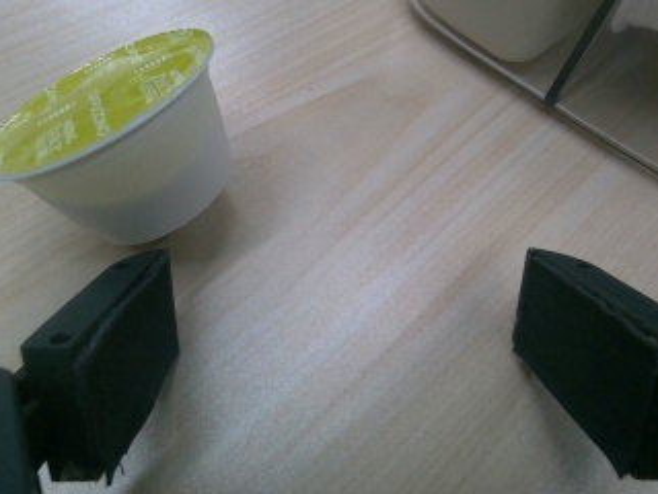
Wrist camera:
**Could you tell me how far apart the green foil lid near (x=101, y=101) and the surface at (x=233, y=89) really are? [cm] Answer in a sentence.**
The 3D distance between the green foil lid near (x=101, y=101) and the surface at (x=233, y=89) comes to 6.2 cm.

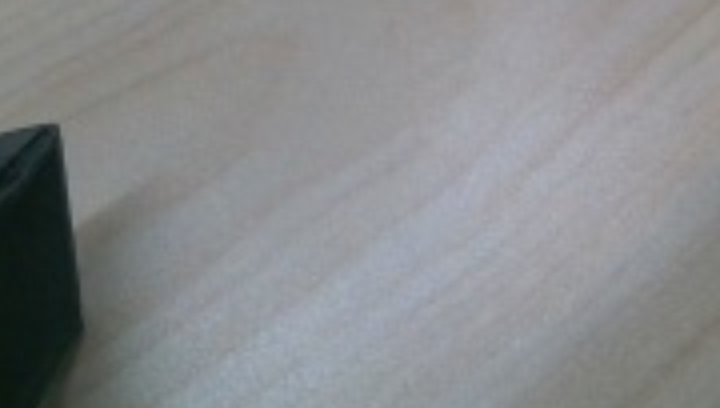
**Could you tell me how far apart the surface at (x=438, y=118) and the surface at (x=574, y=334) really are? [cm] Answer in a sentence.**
The 3D distance between the surface at (x=438, y=118) and the surface at (x=574, y=334) comes to 3.1 cm.

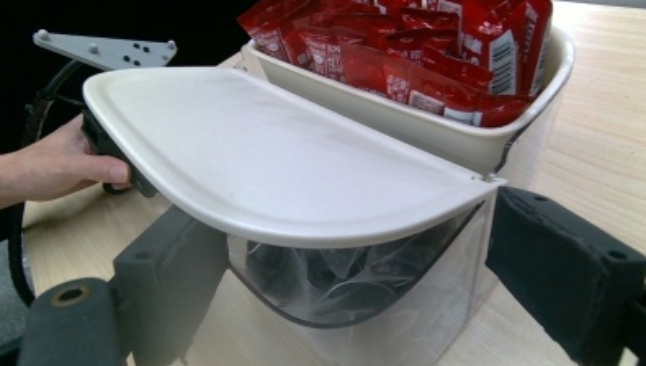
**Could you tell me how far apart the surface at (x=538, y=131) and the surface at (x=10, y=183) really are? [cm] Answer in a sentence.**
The 3D distance between the surface at (x=538, y=131) and the surface at (x=10, y=183) comes to 37.2 cm.

